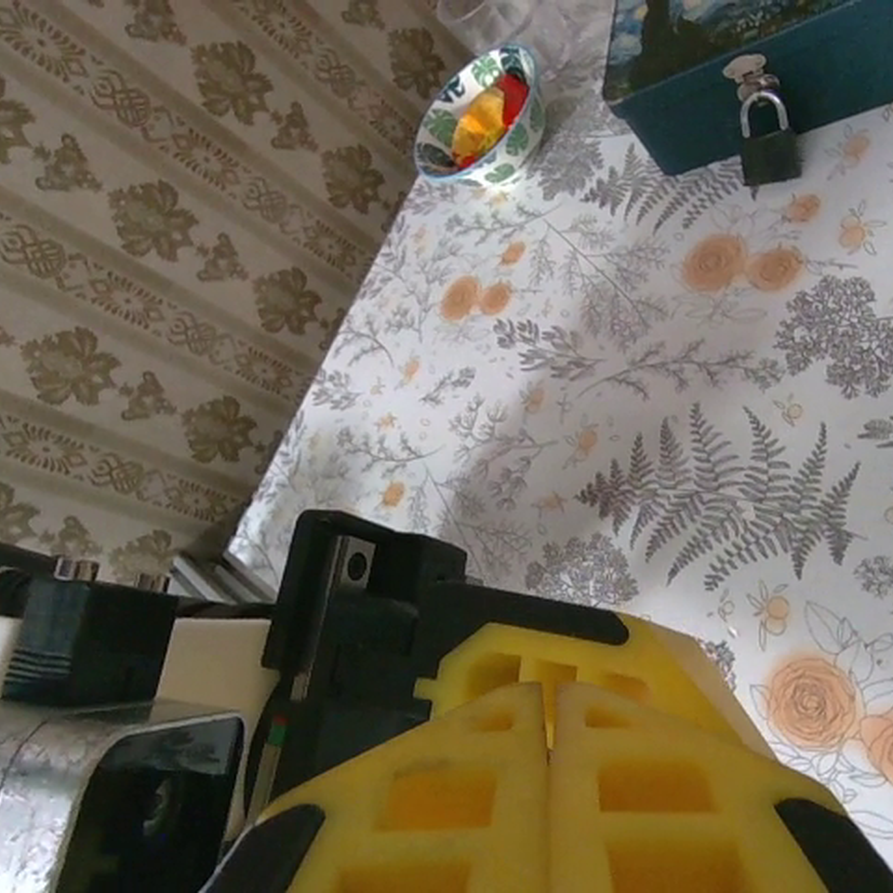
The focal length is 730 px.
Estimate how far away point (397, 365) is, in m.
0.595
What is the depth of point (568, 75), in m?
0.601
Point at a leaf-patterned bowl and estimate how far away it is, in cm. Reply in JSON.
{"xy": [499, 168], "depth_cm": 55.2}
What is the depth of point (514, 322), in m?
0.526
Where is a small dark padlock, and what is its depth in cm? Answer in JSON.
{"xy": [767, 157], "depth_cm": 41.9}
